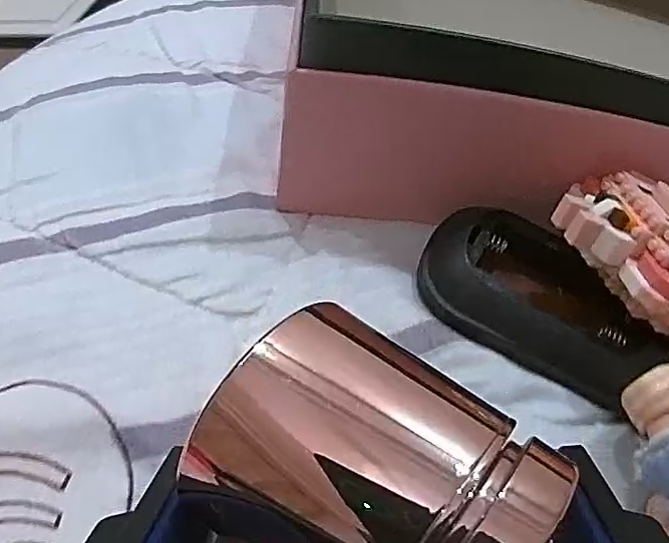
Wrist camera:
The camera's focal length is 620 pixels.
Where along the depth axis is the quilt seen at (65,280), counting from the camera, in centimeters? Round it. 14 cm
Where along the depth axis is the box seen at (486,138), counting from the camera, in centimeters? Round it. 16 cm
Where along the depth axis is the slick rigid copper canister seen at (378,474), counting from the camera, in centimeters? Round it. 8 cm
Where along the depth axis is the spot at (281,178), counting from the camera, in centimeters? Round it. 17 cm
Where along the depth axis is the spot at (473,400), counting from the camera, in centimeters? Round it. 10 cm
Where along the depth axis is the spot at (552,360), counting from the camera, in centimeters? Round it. 14 cm
